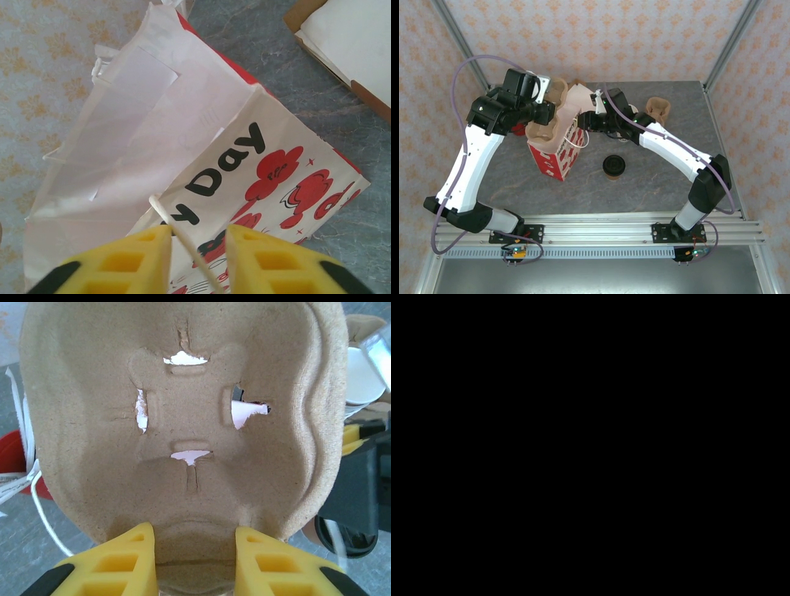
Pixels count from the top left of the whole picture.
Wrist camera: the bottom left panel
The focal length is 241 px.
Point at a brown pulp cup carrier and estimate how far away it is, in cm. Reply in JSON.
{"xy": [184, 412], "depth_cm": 11.3}
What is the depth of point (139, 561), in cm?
6.6
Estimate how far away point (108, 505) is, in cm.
9.2
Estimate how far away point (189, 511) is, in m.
0.090
